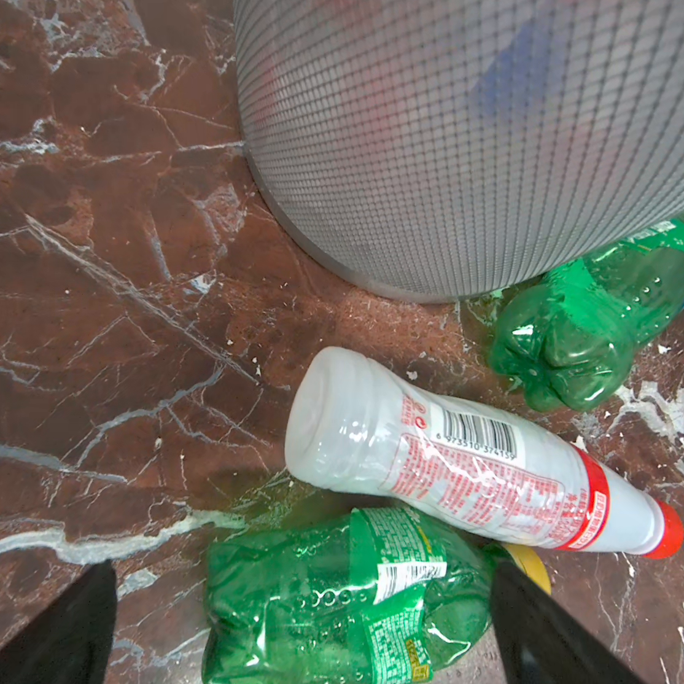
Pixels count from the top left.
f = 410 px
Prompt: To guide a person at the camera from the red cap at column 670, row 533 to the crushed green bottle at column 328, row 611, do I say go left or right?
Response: left

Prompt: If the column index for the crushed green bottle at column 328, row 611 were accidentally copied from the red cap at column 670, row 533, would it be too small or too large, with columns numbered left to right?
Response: too large

